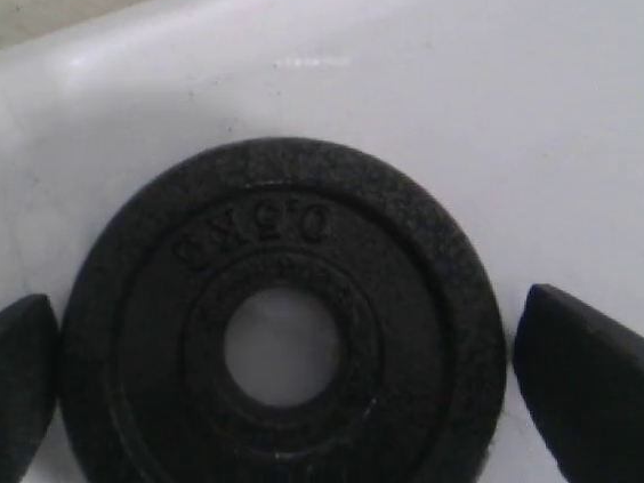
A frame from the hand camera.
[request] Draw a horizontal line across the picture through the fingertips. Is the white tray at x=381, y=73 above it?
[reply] Yes.
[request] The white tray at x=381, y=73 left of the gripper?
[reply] No.
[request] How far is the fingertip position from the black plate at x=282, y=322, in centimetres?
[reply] 0.5 cm.
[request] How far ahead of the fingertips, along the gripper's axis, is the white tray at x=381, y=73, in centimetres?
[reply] 3.0 cm.
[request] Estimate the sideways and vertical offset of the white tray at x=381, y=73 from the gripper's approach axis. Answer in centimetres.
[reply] Right 2.1 cm / up 5.2 cm.
